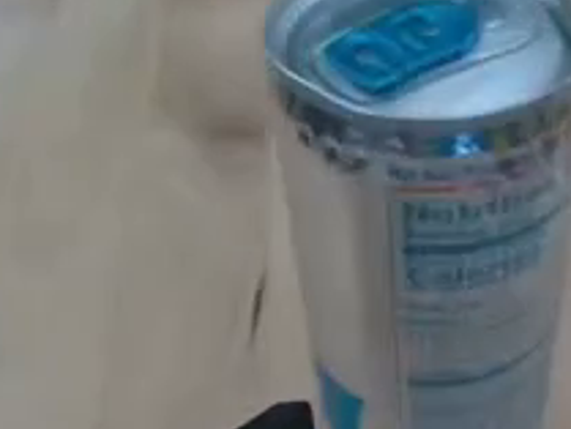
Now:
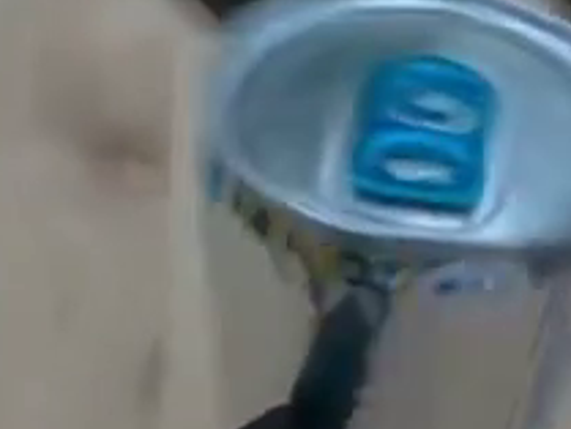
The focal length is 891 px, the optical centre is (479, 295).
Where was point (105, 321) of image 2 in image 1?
[218, 267]
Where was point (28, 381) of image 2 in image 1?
[158, 315]
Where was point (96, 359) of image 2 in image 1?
[211, 297]
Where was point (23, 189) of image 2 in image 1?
[151, 169]
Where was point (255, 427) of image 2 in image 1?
on the gripper
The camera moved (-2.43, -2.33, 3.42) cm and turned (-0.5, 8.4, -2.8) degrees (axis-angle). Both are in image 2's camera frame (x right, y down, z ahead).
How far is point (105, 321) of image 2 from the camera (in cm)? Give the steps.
In image 1: (218, 267)
Lens distortion: small
With the camera's turn undone = (218, 267) rotated by (0.5, -8.4, 2.8) degrees = (71, 241)
Shift in y = 241 - 321 = -80 px
Pixels from centre = 241 - 295 = -54 px
Depth = (focal length * move down - pixels from centre * move ahead) / shift = (891 * (-2.33) - (-54) * 3.42) / (-80) = (-2076.03 - (-184.68)) / (-80) = -1891.35 / (-80) = 23.6 cm
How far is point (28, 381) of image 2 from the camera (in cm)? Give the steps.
In image 1: (158, 315)
Lens distortion: small
With the camera's turn undone = (158, 315) rotated by (0.5, -8.4, 2.8) degrees = (1, 288)
Shift in y = 288 - 381 = -93 px
Pixels from centre = 288 - 295 = -7 px
Depth = (focal length * move down - pixels from centre * move ahead) / shift = (891 * (-2.33) - (-7) * 3.42) / (-93) = (-2076.03 - (-23.94)) / (-93) = -2052.09 / (-93) = 22.1 cm
